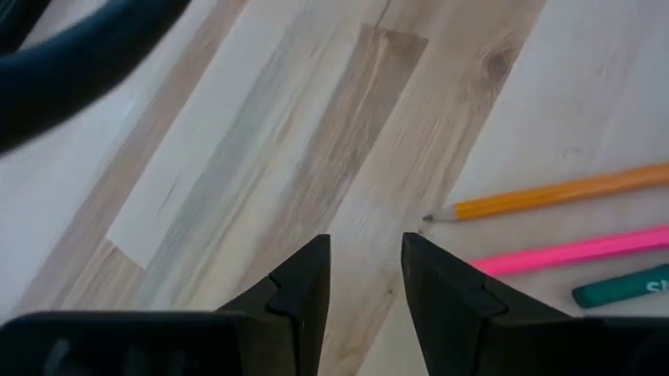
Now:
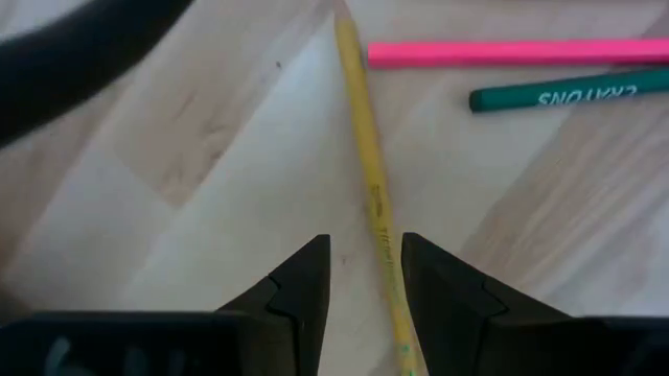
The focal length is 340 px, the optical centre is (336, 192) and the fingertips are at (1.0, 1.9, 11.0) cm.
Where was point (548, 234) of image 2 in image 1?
out of view
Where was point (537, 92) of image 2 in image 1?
[644, 281]
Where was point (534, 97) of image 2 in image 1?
[642, 286]
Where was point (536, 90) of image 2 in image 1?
[642, 279]
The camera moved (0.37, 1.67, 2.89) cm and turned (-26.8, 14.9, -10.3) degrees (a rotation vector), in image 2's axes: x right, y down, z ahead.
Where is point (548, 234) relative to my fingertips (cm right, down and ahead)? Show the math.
Match in image 1: out of view, so can't triangulate
Depth ≈ 12.7 cm
Right of the camera = (x - centre x) * depth / focal length = (548 - 336) * 12.7 / 340 = 7.9 cm
Down from the camera = (y - centre y) * depth / focal length = (234 - 192) * 12.7 / 340 = 1.6 cm
Offset = (right, down, depth) - fingertips = (7.9, 1.6, 12.7) - (1.0, 1.9, 11.0) = (6.9, -0.3, 1.7) cm
Between the fingers? no
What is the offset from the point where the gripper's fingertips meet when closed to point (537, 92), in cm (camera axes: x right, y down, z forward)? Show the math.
Match in image 1: (644, 281)
Lens distortion: small
With the camera's turn undone = (644, 281) rotated by (26.8, -14.9, 10.3) degrees = (501, 155)
Disparity in y = 155 - 92 = 63 px
Pixels from centre = 155 - 192 = -37 px
Depth = (focal length * move down - pixels from centre * move ahead) / disparity = (340 * 1.67 - (-37) * 2.89) / 63 = (567.8 - (-106.93)) / 63 = 674.73 / 63 = 10.7 cm
Right of the camera = (x - centre x) * depth / focal length = (537 - 336) * 10.7 / 340 = 6.3 cm
Down from the camera = (y - centre y) * depth / focal length = (92 - 192) * 10.7 / 340 = -3.1 cm
Offset = (right, down, depth) - fingertips = (6.3, -3.1, 10.7) - (1.0, 1.9, 11.0) = (5.3, -5.0, -0.3) cm
Between the fingers? no
